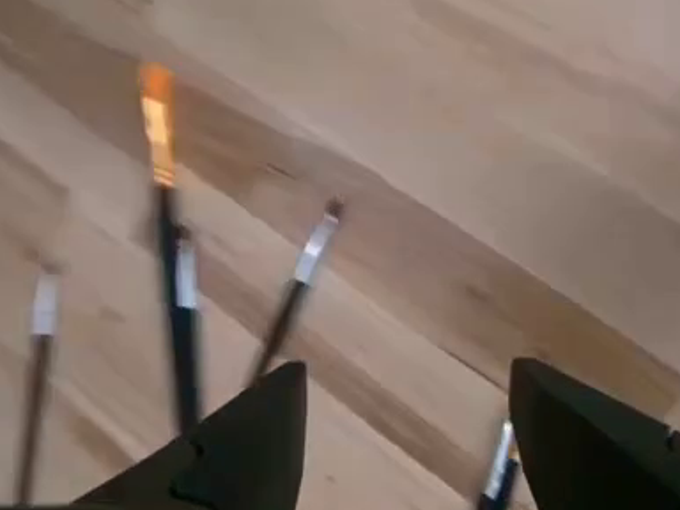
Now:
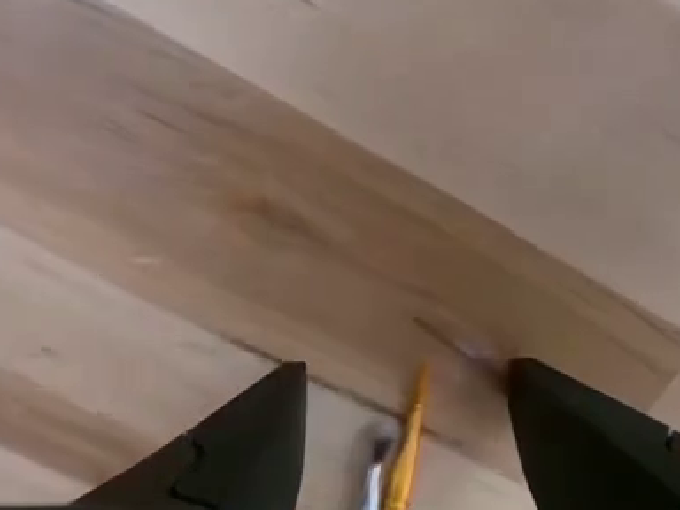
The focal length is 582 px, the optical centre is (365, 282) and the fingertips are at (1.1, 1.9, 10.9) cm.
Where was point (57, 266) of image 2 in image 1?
[377, 310]
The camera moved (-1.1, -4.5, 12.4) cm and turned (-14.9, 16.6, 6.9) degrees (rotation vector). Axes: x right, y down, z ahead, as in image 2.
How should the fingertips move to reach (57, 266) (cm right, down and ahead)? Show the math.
In image 1: (377, 310)
Lens distortion: small
Corrected for the turn = (377, 310) rotated by (14.9, -16.6, -6.9) degrees = (196, 163)
Parallax in x = 196 - 57 = 139 px
Pixels from centre = 196 - 365 = -169 px
Depth = (focal length * move right - pixels from centre * move ahead) / parallax = (582 * (-1.1) - (-169) * 12.4) / 139 = (-640.2 - (-2095.6)) / 139 = 1455.4 / 139 = 10.5 cm
Right of the camera = (x - centre x) * depth / focal length = (57 - 365) * 10.5 / 582 = -5.6 cm
Down from the camera = (y - centre y) * depth / focal length = (266 - 282) * 10.5 / 582 = -0.3 cm
Offset = (right, down, depth) - fingertips = (-5.6, -0.3, 10.5) - (1.1, 1.9, 10.9) = (-6.7, -2.2, -0.4) cm
Would closing now pinch that exact spot? no
